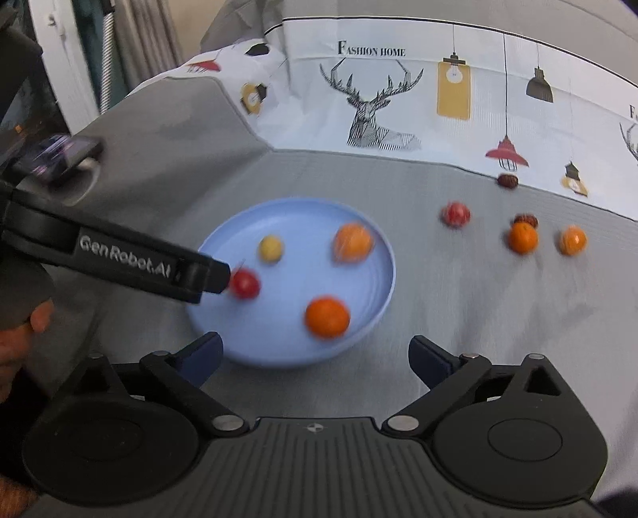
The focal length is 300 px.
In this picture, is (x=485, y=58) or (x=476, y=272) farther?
(x=485, y=58)

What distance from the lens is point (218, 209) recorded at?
370mm

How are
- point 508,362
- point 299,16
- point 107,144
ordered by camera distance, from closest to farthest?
point 508,362 → point 107,144 → point 299,16

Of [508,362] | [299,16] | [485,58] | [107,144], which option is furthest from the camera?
[299,16]

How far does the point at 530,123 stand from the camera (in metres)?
0.37

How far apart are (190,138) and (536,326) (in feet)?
1.47

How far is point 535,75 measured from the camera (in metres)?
0.34

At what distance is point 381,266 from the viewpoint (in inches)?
10.76

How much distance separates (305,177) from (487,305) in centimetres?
29.0

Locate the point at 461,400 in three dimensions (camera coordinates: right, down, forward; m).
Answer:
(0.037, 0.035, 0.065)

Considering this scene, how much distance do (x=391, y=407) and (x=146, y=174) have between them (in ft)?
1.07

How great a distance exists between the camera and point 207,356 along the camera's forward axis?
111 millimetres

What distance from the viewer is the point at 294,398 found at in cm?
21.3

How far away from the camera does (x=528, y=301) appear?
0.24 metres

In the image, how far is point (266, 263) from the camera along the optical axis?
30.2 cm

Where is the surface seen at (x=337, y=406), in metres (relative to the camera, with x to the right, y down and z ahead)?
(0.015, 0.104, 0.206)

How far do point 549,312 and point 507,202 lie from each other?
0.18m

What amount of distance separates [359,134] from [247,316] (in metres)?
0.37

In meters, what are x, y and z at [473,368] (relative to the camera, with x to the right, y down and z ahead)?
(0.048, 0.031, 0.079)

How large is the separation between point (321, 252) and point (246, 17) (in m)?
0.66

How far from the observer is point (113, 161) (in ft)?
0.80

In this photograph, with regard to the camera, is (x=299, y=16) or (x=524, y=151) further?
(x=299, y=16)

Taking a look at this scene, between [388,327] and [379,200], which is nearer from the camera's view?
[388,327]
